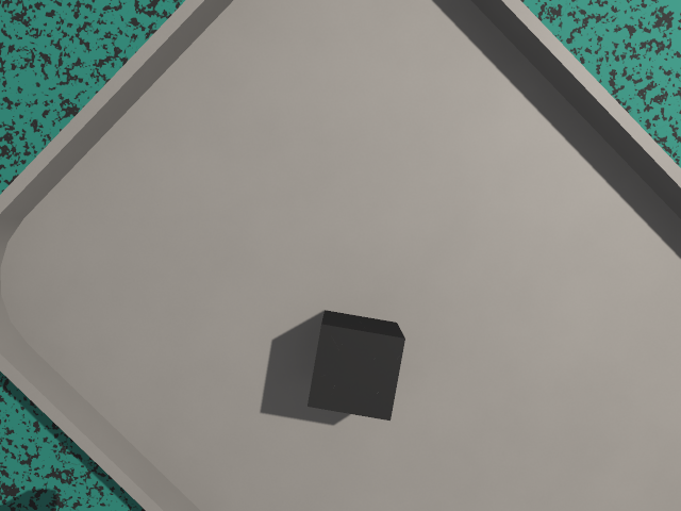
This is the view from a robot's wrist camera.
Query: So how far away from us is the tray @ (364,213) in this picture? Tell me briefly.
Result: 22.9 cm or so.
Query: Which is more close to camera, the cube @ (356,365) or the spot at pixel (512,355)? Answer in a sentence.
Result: It's the cube @ (356,365).
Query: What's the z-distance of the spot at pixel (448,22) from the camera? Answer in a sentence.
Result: It's roughly 22.4 cm from the lens.
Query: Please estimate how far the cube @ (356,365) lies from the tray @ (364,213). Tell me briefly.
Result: Close to 6.8 cm.
